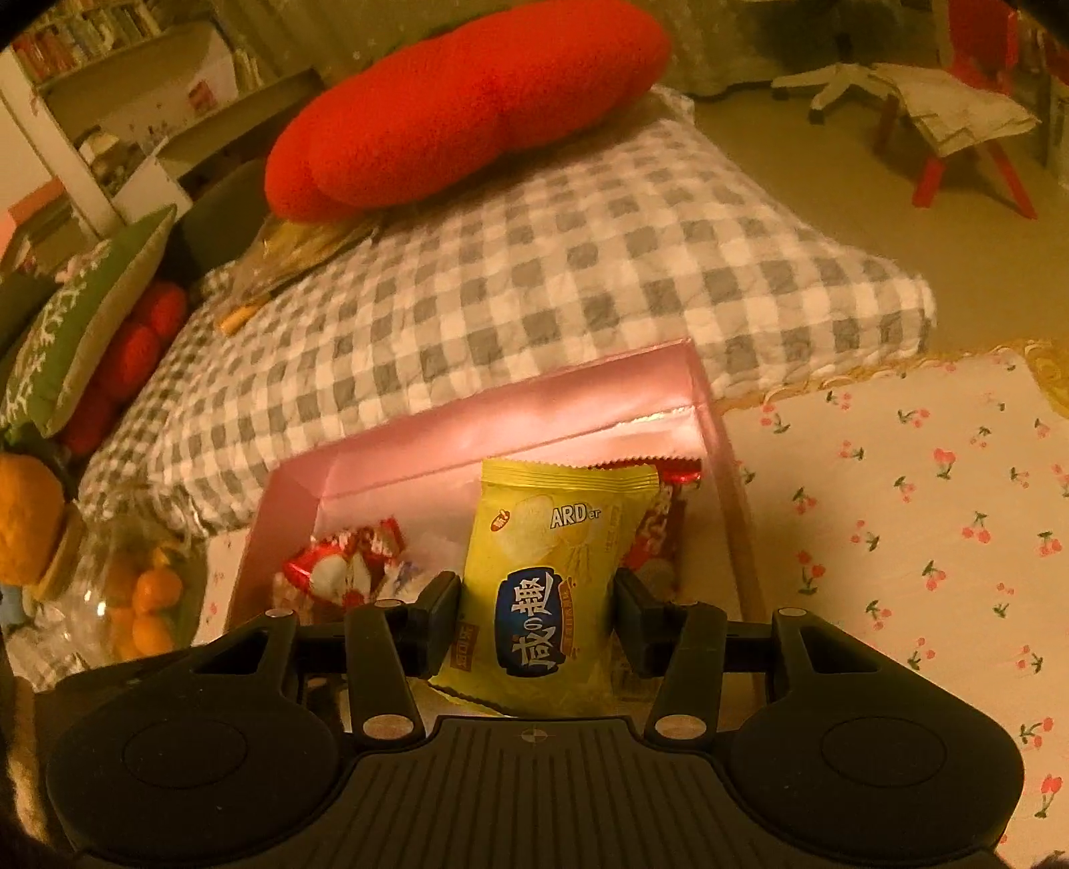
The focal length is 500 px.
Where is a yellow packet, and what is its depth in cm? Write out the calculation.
Position in the image: (551, 535)
Opposite edges: (466, 562), (611, 597)
Span in pixels = √((611 − 466)² + (597 − 562)²) = 149 px
Actual span ≈ 4.2 cm
Depth = focal length × actual span / span in pixels = 500 × 4.2 / 149 = 14.1 cm
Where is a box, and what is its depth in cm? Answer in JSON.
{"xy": [643, 402], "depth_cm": 24.1}
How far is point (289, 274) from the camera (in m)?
0.389
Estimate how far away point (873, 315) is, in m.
0.206
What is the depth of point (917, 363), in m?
0.205
